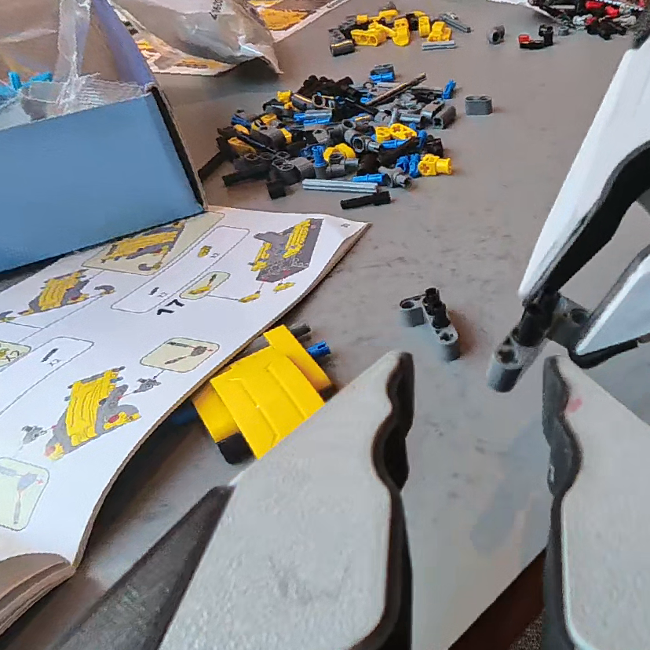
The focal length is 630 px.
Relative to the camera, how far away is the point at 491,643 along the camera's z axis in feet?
0.47

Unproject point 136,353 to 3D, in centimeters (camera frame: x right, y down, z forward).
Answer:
(-6.0, 1.3, 24.0)

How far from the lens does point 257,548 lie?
0.278 ft

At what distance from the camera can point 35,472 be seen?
0.667 ft

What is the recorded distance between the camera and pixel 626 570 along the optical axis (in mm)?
70

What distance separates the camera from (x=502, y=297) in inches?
9.25

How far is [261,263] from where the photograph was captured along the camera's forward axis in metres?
0.29

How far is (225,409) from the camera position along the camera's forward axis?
8.30 inches

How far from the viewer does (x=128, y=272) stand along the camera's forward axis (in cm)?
30.3

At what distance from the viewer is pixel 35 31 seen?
14.03 inches
